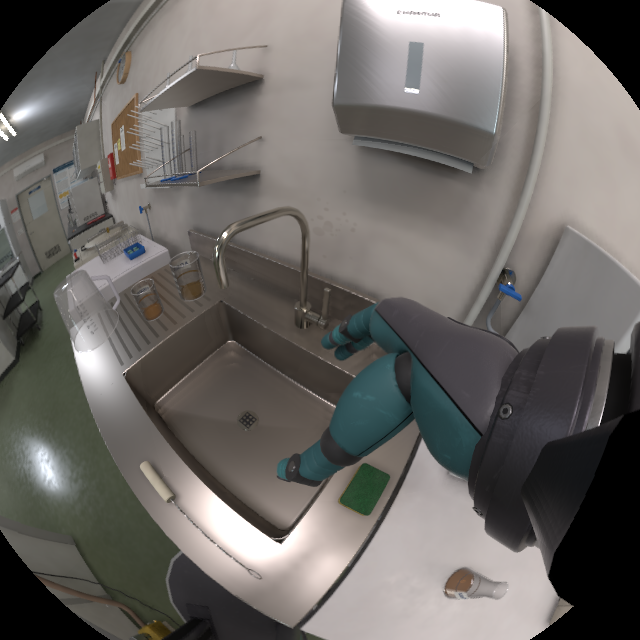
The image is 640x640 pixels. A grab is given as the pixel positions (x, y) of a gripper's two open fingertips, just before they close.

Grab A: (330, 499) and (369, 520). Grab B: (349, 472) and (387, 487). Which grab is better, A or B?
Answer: B

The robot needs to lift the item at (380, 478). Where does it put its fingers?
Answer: [[343, 480], [381, 498]]

